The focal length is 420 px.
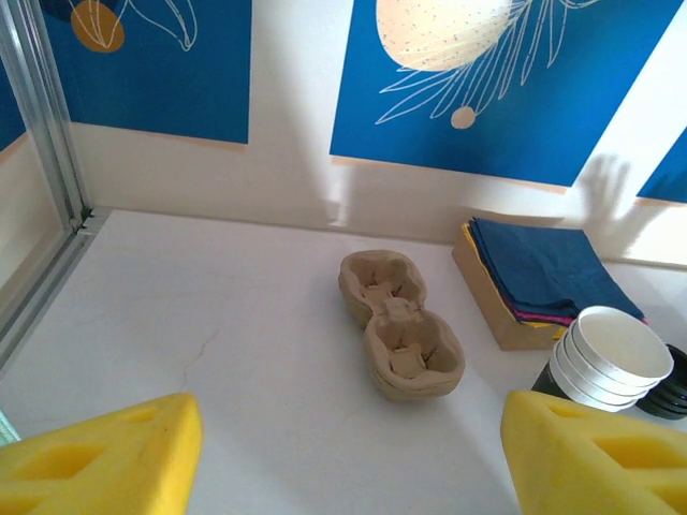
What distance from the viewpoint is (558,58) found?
57.3cm

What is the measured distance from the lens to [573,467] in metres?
0.07

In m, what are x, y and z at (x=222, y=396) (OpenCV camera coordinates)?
(-0.134, 0.154, 0.463)

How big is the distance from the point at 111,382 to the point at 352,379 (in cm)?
26.8

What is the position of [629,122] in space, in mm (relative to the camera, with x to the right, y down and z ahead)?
(437, -205, 640)

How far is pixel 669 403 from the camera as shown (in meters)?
0.51

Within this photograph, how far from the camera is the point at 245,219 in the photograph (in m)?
0.72

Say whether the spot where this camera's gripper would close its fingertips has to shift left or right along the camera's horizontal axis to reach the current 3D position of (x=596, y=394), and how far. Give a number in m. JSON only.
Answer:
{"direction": "right", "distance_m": 0.241}

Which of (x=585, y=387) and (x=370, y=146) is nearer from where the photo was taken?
(x=585, y=387)

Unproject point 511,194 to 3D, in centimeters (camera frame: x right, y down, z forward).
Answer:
(28.5, -10.6, 71.8)

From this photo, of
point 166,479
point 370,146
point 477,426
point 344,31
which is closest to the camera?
point 166,479

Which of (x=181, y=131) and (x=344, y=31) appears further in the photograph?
(x=181, y=131)

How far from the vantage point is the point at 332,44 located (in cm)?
54.8

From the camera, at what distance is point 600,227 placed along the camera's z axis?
0.78 metres

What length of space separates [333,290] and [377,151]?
22.5 centimetres

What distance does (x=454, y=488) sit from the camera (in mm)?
428

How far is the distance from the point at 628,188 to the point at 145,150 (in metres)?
0.80

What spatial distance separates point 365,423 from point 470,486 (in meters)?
0.12

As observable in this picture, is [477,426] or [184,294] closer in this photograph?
[477,426]

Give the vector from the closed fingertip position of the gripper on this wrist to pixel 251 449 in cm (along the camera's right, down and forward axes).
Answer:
(-9.5, 16.0, 33.2)

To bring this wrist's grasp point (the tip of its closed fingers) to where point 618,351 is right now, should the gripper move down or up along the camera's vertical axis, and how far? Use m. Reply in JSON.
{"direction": "down", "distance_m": 0.054}

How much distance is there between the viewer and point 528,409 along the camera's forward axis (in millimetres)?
82

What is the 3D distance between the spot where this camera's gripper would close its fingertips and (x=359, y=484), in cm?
37.5

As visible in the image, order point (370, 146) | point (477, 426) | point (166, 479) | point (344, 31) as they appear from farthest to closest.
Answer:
point (370, 146) → point (344, 31) → point (477, 426) → point (166, 479)

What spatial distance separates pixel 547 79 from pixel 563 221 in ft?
0.90

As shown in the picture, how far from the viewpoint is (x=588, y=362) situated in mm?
395

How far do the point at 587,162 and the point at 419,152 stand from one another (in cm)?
28.2
